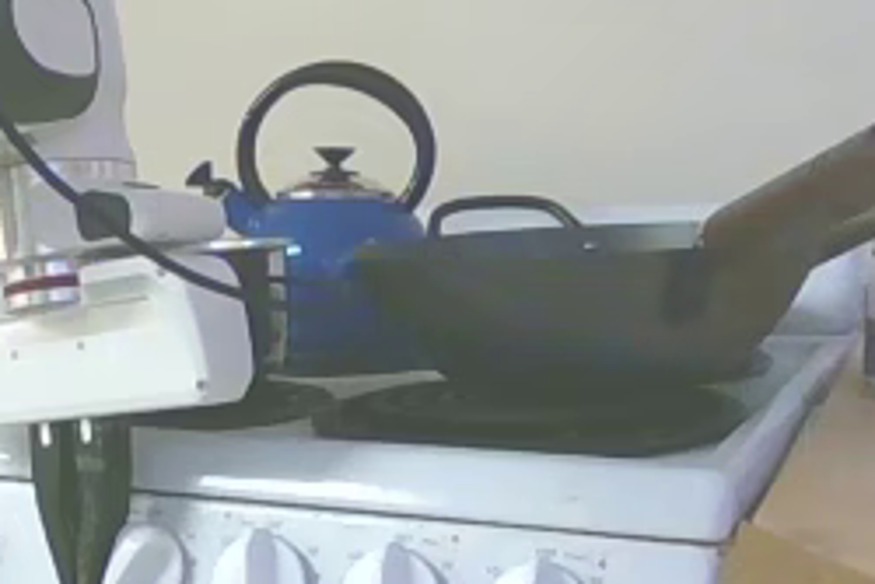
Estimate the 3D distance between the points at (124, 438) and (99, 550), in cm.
5.6
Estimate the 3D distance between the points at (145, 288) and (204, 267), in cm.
3.0
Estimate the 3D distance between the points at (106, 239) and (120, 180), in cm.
4.9
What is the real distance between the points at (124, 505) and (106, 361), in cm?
7.9
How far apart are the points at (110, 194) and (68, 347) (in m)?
0.08
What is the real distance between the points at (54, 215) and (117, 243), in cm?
3.7
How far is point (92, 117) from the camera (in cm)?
67.5
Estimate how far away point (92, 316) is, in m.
0.67
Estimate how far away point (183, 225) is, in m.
0.65
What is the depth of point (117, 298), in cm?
66.4
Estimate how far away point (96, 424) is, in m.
0.68
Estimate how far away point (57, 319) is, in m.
0.69
